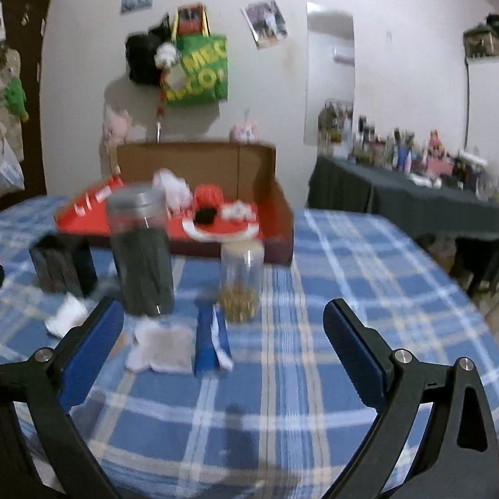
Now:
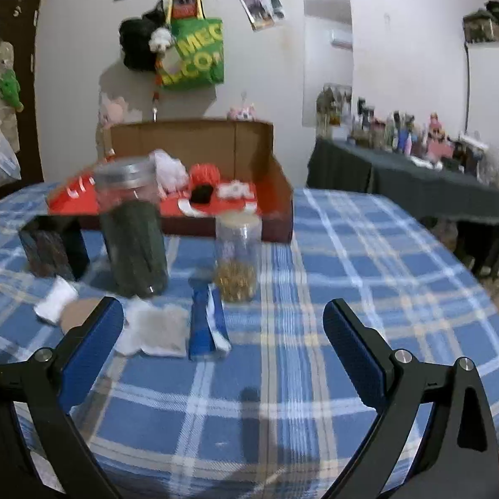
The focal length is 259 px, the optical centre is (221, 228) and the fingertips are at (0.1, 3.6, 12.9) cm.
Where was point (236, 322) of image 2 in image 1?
[238, 342]
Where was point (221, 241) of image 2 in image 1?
[225, 265]
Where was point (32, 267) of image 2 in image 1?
[41, 283]
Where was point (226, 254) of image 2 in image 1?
[230, 277]
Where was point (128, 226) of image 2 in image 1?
[138, 250]
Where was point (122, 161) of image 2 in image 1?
[131, 187]
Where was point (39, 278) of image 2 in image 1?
[48, 294]
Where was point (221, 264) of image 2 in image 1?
[225, 286]
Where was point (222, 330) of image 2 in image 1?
[226, 349]
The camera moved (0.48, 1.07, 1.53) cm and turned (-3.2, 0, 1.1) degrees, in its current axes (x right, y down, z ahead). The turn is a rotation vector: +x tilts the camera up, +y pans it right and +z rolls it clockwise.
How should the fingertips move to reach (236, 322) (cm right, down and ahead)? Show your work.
In image 1: (238, 342)
Lens distortion: small
Without the rotation = (238, 342) rotated by (3.2, 0, -1.1) degrees = (240, 325)
Parallax in x = 240 - 236 = 4 px, too small to triangulate
Depth by eye ~ 21.4 cm
Right of the camera ~ 1.3 cm
Down from the camera ~ 8.2 cm
From the fingertips = (right, down, depth) - fingertips = (1.3, 8.2, 21.4) - (0.1, 3.6, 12.9) = (1.2, 4.6, 8.5) cm
Between the fingers? no
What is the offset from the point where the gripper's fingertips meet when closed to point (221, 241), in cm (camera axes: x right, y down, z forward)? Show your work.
In image 1: (225, 265)
Lens distortion: small
Without the rotation = (225, 265) rotated by (3.2, 0, -1.1) degrees = (226, 250)
Parallax in y = 250 - 241 = 9 px, too small to triangulate
Depth by eye ~ 22.1 cm
Right of the camera = (x - centre x) * depth / focal length = (221 - 221) * 22.1 / 259 = 0.0 cm
Down from the camera = (y - centre y) * depth / focal length = (241 - 228) * 22.1 / 259 = 1.1 cm
From the fingertips = (right, down, depth) - fingertips = (0.0, 1.1, 22.1) - (0.1, 3.6, 12.9) = (-0.1, -2.5, 9.2) cm
Between the fingers? no
